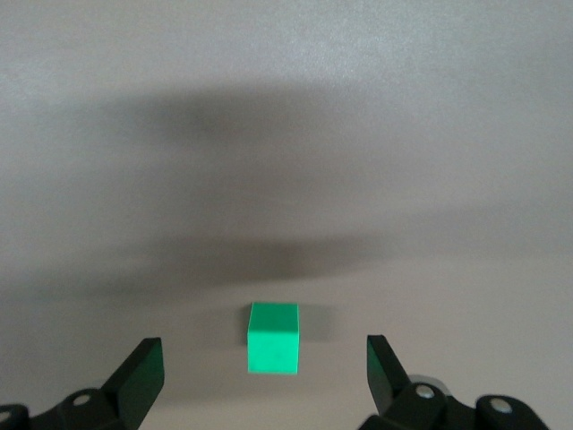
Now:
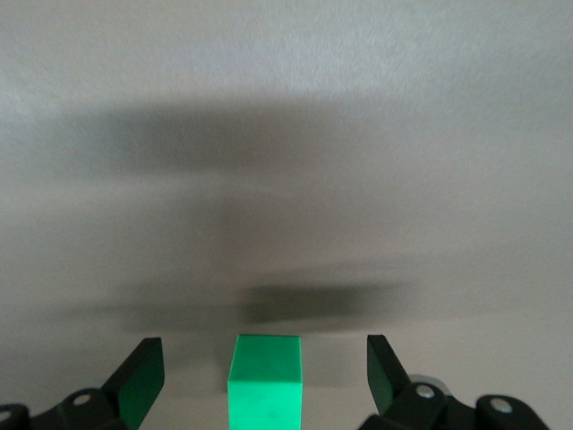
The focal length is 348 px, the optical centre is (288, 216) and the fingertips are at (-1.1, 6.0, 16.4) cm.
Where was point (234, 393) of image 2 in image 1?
[251, 340]
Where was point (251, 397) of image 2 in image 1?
[263, 343]
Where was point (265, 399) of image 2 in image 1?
[273, 345]
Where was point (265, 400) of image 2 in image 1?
[273, 345]
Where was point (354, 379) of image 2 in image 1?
[346, 326]
